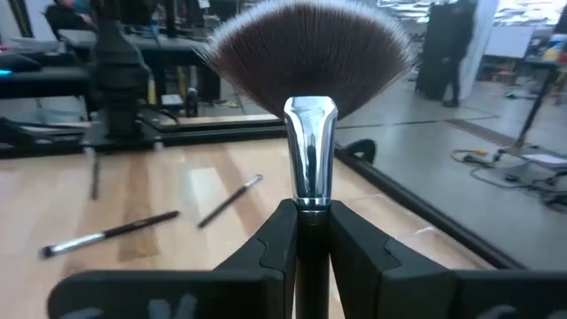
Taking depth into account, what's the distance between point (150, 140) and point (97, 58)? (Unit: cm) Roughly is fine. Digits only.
15

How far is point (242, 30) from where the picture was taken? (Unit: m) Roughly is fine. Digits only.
0.10

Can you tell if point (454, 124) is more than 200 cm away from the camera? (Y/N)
Y.

